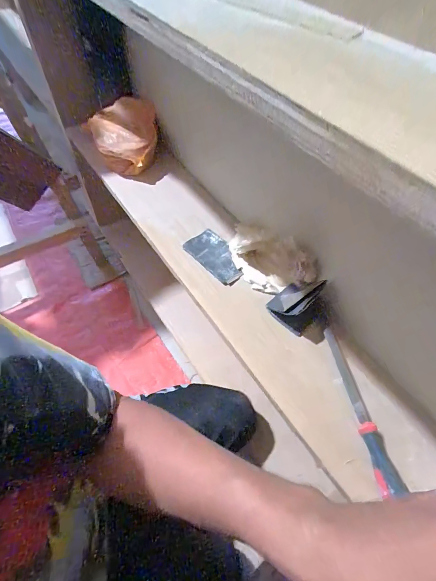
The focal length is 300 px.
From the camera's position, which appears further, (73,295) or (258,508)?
(73,295)

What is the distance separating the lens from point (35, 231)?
3.929ft

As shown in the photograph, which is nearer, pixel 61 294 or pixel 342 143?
pixel 342 143

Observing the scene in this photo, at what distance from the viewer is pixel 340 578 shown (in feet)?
0.52

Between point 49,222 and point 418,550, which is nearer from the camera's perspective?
point 418,550

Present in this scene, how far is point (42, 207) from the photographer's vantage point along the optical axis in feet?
3.71

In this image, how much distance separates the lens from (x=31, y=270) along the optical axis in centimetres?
97.2

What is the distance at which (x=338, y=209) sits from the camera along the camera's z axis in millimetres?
363

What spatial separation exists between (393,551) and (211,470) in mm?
126

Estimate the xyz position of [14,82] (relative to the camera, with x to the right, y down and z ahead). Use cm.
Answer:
(-38.5, -39.4, 56.9)

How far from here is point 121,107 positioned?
1.911 ft

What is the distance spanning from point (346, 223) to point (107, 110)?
1.797 feet

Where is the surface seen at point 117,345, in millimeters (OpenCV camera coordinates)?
(-317, 174, 946)

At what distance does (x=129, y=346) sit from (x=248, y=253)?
1.941 ft

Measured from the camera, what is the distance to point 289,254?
0.46 m

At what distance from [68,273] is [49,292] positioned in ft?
0.33

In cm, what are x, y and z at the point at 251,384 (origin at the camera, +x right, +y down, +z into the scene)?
(8.9, 24.8, 79.7)

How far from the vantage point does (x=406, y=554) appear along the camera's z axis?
14.5cm

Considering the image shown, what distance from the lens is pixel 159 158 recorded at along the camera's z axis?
1.855 ft

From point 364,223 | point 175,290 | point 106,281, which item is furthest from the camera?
point 106,281

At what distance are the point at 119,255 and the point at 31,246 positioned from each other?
0.939 feet

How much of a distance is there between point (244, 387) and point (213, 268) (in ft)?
1.36

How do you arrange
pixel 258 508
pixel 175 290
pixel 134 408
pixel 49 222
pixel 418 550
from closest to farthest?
pixel 418 550, pixel 258 508, pixel 134 408, pixel 175 290, pixel 49 222
